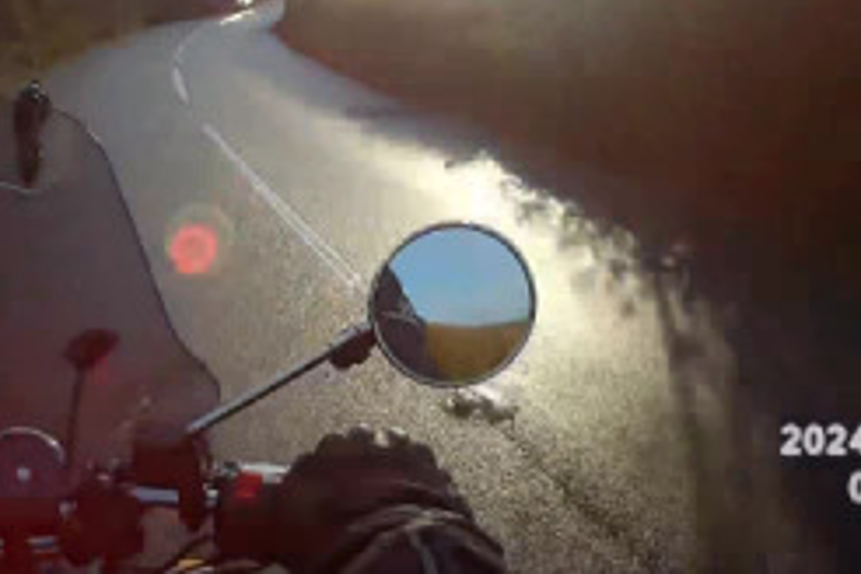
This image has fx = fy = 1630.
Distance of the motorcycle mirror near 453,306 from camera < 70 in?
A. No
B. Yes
B. Yes
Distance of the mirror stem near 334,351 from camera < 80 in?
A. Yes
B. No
A. Yes
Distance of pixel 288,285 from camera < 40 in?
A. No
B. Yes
A. No
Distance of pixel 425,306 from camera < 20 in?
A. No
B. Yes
A. No
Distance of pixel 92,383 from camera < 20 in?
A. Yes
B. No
B. No
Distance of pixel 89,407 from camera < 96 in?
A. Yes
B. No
A. Yes
